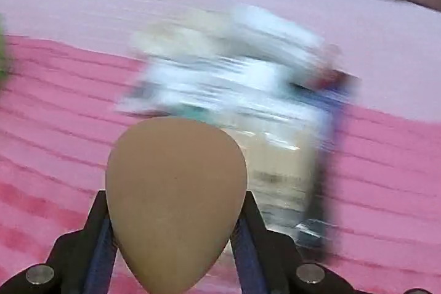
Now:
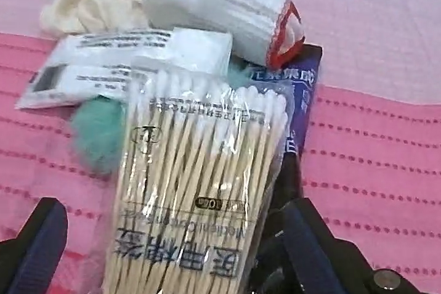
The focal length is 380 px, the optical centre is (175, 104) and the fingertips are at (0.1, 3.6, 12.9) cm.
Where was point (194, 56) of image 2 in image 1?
[261, 80]
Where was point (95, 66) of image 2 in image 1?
[182, 82]
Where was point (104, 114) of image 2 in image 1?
[192, 118]
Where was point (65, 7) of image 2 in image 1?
[154, 36]
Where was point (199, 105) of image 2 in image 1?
[263, 113]
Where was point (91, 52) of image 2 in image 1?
[178, 71]
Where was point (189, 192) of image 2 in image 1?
[254, 178]
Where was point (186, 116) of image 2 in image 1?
[250, 120]
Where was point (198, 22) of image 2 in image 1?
[257, 53]
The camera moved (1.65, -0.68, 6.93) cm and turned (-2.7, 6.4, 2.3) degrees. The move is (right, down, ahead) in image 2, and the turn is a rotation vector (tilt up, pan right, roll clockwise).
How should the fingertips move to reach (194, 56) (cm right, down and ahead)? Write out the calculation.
In image 1: (261, 80)
Lens distortion: too large to triangulate
Estimated depth ≈ 17.8 cm
Right of the camera = (x - centre x) · depth / focal length = (194 - 175) · 17.8 / 380 = 0.9 cm
Down from the camera = (y - centre y) · depth / focal length = (56 - 104) · 17.8 / 380 = -2.2 cm
Offset = (right, down, depth) - fingertips = (0.9, -2.2, 17.8) - (0.1, 3.6, 12.9) = (0.8, -5.8, 4.9) cm
Between the fingers? no
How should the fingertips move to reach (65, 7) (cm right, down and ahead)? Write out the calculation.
In image 1: (154, 36)
Lens distortion: too large to triangulate
Estimated depth ≈ 22.3 cm
Right of the camera ≈ -6.8 cm
Down from the camera ≈ -6.0 cm
Offset = (right, down, depth) - fingertips = (-6.8, -6.0, 22.3) - (0.1, 3.6, 12.9) = (-6.9, -9.6, 9.4) cm
Between the fingers? no
